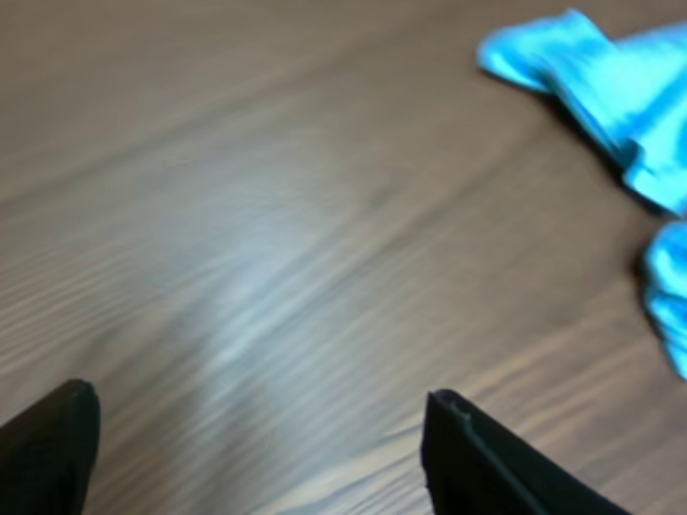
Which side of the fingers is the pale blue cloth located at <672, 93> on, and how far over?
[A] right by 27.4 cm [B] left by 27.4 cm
A
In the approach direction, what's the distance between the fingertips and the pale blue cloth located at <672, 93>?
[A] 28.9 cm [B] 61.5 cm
A
